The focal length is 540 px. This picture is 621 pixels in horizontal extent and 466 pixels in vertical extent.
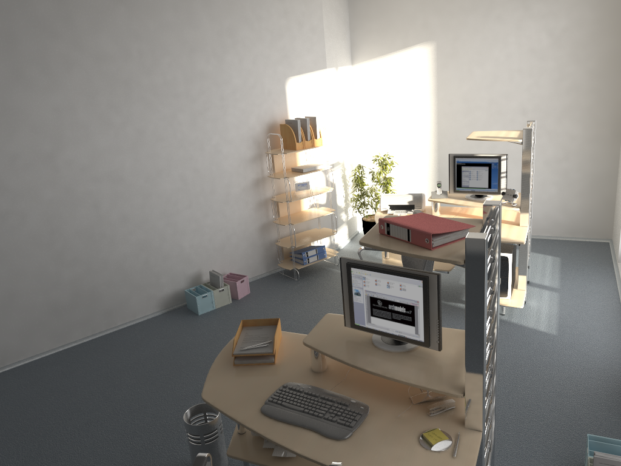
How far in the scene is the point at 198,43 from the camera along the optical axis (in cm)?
503

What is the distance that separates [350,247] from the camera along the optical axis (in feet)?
21.8

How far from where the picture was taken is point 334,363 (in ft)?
9.16

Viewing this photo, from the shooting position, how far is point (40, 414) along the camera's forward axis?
12.6ft

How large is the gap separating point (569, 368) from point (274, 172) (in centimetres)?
342

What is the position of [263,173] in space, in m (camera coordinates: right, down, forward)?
(-0.50, -0.64, 5.75)

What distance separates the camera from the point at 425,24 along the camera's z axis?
620 cm

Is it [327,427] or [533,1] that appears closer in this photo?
[327,427]

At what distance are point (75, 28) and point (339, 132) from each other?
3.12 meters

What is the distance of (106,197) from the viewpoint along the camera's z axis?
4.77m

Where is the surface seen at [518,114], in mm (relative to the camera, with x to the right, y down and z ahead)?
(2350, -1342, 6085)

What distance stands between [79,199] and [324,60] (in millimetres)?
3017

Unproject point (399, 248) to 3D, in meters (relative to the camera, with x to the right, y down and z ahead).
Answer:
(0.37, 0.06, 2.20)

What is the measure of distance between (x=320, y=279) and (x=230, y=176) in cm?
145

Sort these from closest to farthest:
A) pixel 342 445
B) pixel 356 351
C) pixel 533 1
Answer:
pixel 342 445 < pixel 356 351 < pixel 533 1

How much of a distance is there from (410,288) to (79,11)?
12.0 feet

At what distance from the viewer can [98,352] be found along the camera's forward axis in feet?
15.2

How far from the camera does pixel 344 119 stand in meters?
6.58

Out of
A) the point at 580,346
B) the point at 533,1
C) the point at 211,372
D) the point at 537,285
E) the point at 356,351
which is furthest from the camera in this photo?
the point at 533,1

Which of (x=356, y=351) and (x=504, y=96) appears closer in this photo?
(x=356, y=351)

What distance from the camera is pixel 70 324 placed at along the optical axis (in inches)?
188

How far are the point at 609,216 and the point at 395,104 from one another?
2.76 m
